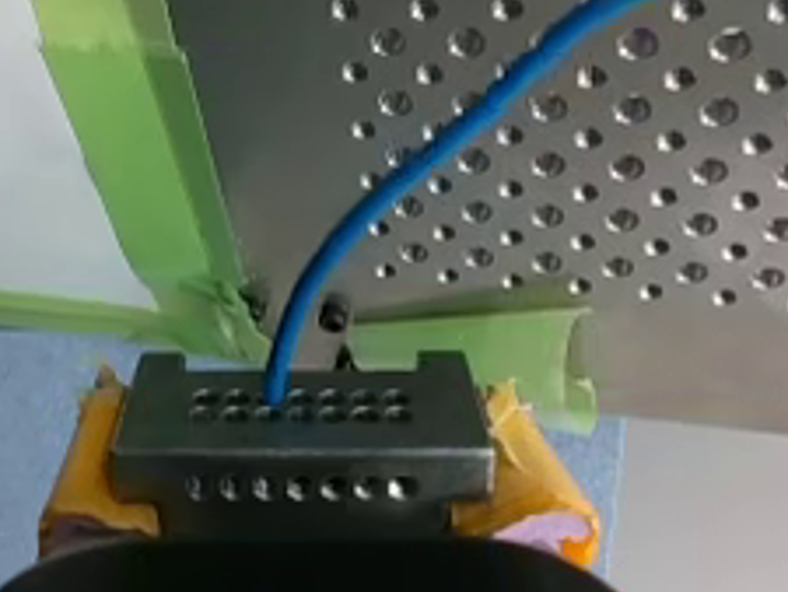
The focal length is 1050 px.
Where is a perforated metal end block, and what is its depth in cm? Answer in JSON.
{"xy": [344, 464], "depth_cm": 11.1}
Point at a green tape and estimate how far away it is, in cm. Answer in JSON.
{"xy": [516, 345], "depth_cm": 35.1}
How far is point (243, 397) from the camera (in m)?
0.120
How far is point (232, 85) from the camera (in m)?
0.299
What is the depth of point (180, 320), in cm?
40.0
